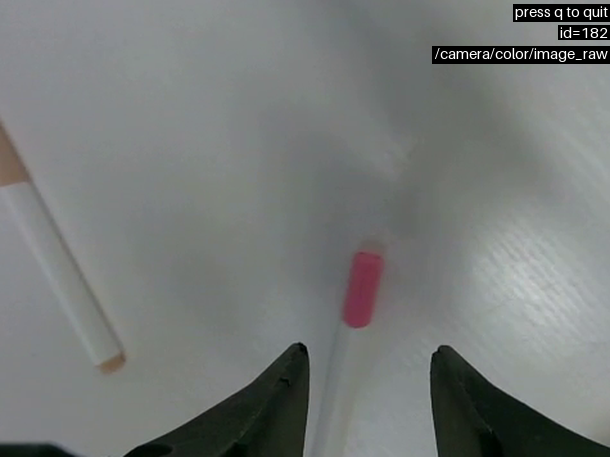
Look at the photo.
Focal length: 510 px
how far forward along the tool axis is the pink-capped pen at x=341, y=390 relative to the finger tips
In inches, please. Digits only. 1.3
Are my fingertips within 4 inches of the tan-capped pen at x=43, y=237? No
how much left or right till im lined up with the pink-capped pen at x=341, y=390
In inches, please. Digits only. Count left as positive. 0.6
